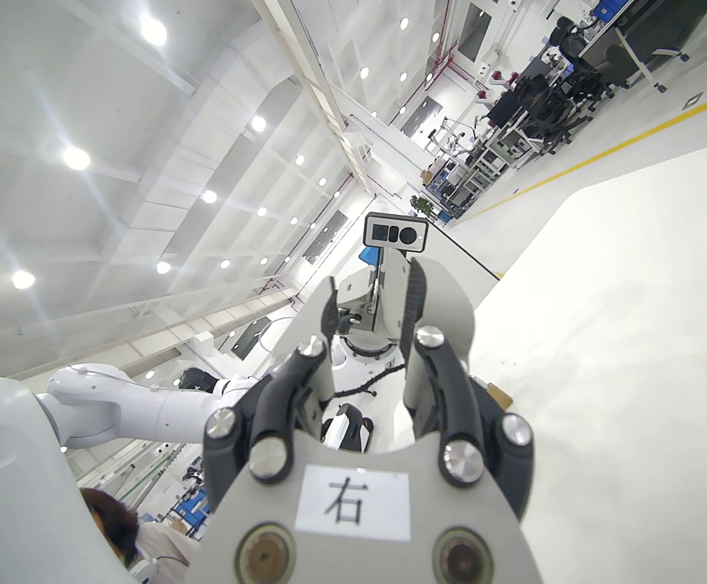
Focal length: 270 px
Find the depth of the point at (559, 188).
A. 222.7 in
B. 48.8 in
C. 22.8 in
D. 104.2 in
D
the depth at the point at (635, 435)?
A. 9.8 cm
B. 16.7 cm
B
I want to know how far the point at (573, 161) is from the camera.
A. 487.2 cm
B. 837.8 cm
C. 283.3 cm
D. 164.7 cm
C
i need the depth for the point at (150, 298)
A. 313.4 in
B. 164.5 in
B
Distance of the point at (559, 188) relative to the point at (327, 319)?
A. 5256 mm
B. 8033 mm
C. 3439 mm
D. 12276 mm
C
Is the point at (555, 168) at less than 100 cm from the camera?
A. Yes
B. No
B
